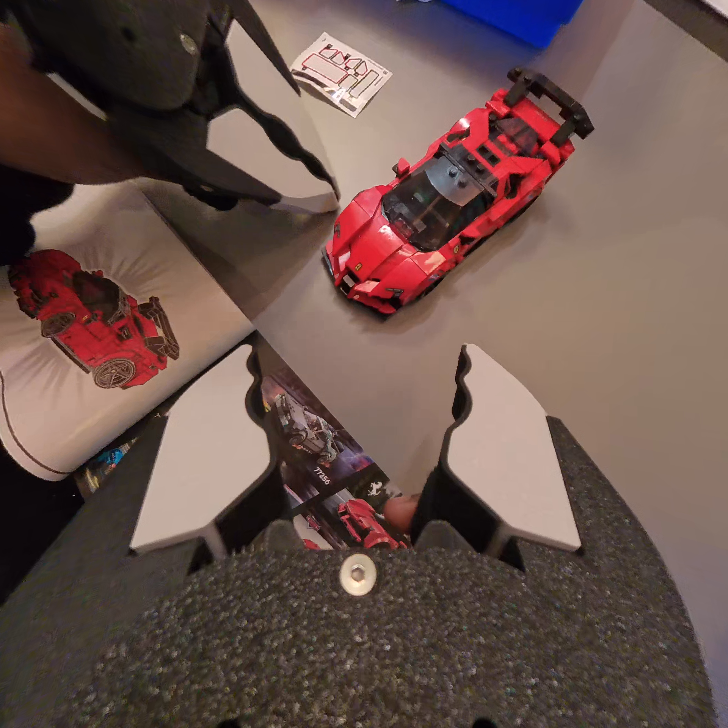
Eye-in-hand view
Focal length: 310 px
Camera distance of point (157,193)? Use mm. It's about 208 mm away.
What distance is point (628,159) from the camera at? Use mm. Roughly 231 mm from the viewpoint.
Point (485,79) is how far from point (628,159)? Use mm. Around 126 mm.
How far does the camera sit from point (443,160)? Use mm. 179 mm or so.
I'd like to know which is nearer the camera: point (485,79) or point (535,302). It looks like point (535,302) is nearer.
Where along the depth axis is point (302,88), counting from the camera? Use mm. The camera is 233 mm from point (302,88).
How far away from the viewer does point (320,101) sit? Use mm. Depth: 230 mm.
